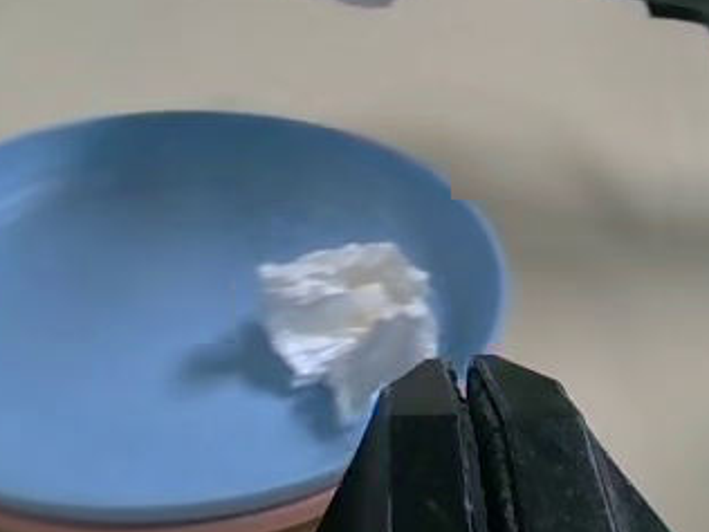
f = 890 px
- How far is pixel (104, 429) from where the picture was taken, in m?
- 0.237 metres
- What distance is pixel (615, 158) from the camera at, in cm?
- 40.2 centimetres
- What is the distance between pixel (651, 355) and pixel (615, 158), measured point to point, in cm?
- 14.1 centimetres
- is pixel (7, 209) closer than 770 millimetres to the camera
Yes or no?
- Yes
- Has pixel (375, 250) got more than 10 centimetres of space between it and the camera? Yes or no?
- Yes
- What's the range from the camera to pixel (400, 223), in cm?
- 30.6 centimetres
